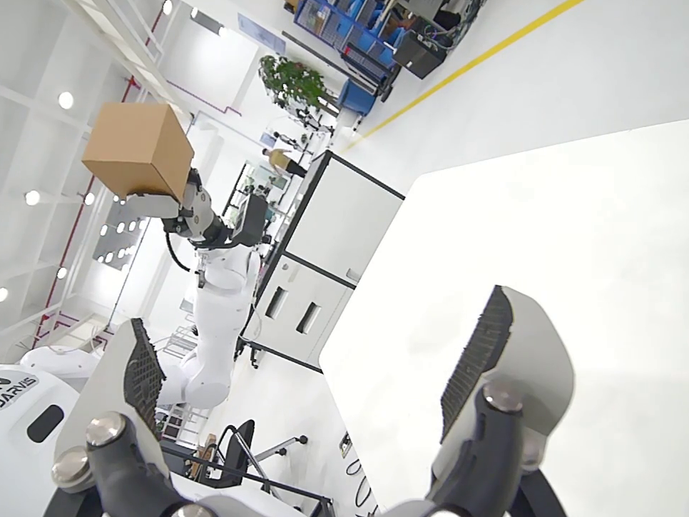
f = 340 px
How wide is the box at pixel <138, 149>, for grasping purposes, in millimetres?
~118 mm
Depth to the box at pixel <138, 149>, please. Answer in millimetres.
~358 mm
